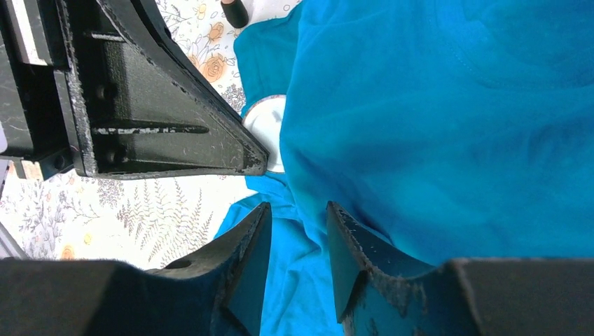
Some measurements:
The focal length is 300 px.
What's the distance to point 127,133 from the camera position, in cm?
13.6cm
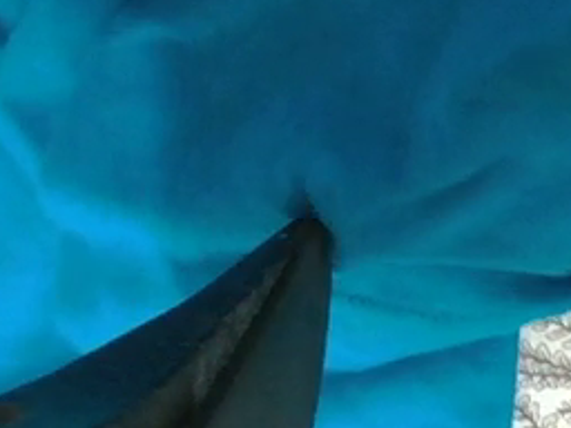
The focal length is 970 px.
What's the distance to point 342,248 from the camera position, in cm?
14.3cm
